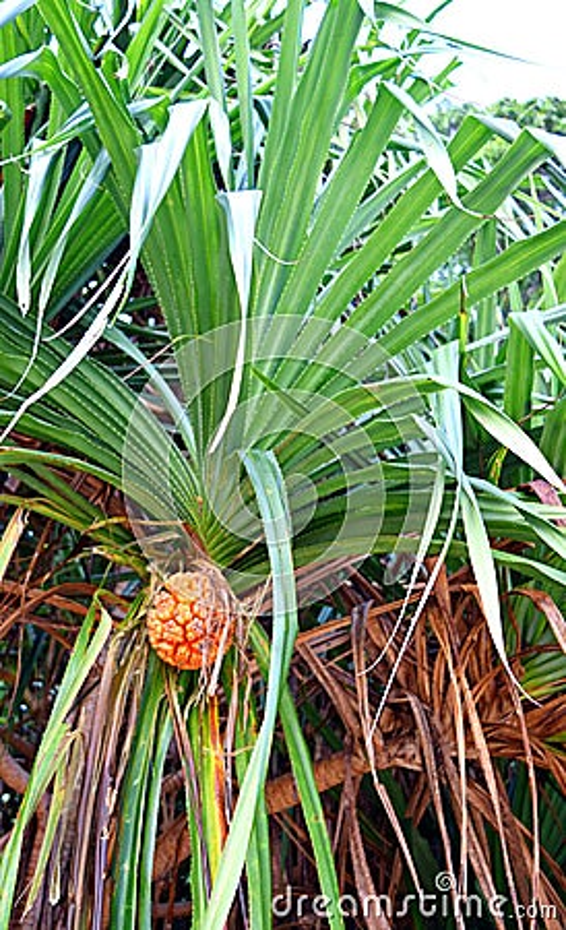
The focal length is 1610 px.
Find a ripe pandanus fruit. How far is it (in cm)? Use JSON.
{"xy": [193, 618], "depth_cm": 292.9}
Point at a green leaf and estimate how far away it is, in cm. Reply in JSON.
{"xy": [275, 674], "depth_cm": 251.0}
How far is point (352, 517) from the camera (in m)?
3.081
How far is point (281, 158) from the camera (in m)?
2.942
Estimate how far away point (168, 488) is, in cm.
299.9
